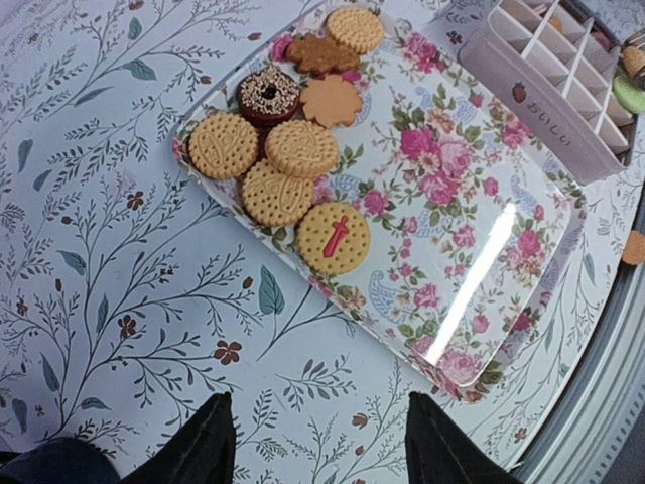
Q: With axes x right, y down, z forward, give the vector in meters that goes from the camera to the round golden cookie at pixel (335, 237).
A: (0.010, 0.000, 0.224)
